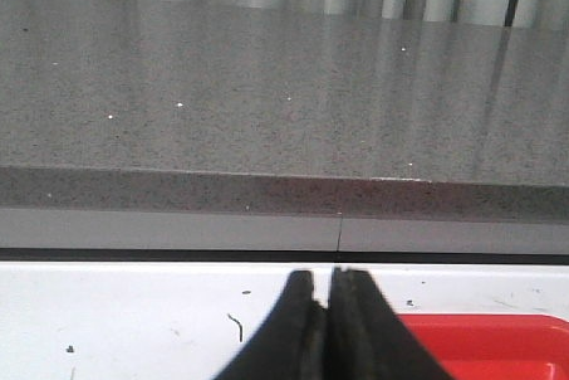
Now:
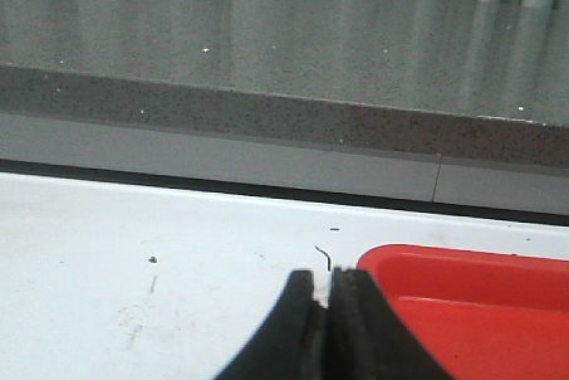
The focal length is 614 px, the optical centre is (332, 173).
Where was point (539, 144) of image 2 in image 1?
[427, 198]
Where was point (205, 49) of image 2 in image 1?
[110, 116]
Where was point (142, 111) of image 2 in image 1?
[49, 195]
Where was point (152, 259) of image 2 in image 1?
[69, 349]
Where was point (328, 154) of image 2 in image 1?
[236, 219]
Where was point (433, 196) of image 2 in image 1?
[338, 246]
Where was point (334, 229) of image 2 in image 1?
[246, 292]
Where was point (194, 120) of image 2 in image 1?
[102, 199]
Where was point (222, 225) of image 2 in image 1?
[138, 301]
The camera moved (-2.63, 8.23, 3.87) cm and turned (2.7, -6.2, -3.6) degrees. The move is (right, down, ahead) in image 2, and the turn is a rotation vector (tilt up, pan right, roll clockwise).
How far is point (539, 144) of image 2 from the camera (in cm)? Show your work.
Same point in image 1: (427, 198)
Lens distortion: small
Without the rotation = (427, 198) rotated by (-2.7, 6.2, 3.6) degrees = (494, 236)
Parallax in y = 236 - 144 = 92 px
Pixels from centre = 236 - 173 = 63 px
Depth = (focal length * move down - pixels from centre * move ahead) / parallax = (614 * 8.23 - 63 * 3.87) / 92 = (5053.22 - 243.81) / 92 = 4809.41 / 92 = 52.3 cm
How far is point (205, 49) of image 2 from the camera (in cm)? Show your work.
Same point in image 1: (110, 116)
Lens distortion: small
Without the rotation = (110, 116) rotated by (-2.7, 6.2, 3.6) degrees = (186, 135)
Parallax in y = 135 - 49 = 86 px
Pixels from centre = 135 - 173 = -38 px
Depth = (focal length * move down - pixels from centre * move ahead) / parallax = (614 * 8.23 - (-38) * 3.87) / 86 = (5053.22 - (-147.06)) / 86 = 5200.28 / 86 = 60.5 cm
